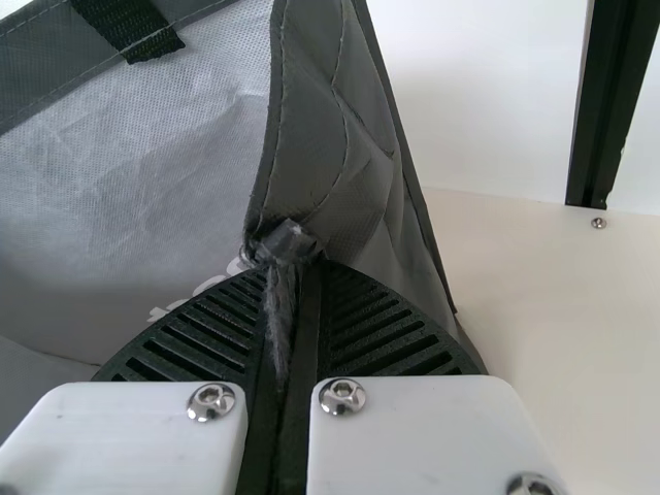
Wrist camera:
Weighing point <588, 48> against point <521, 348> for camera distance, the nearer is point <588, 48>.
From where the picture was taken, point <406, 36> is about 365 mm away.
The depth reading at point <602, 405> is 350 mm.
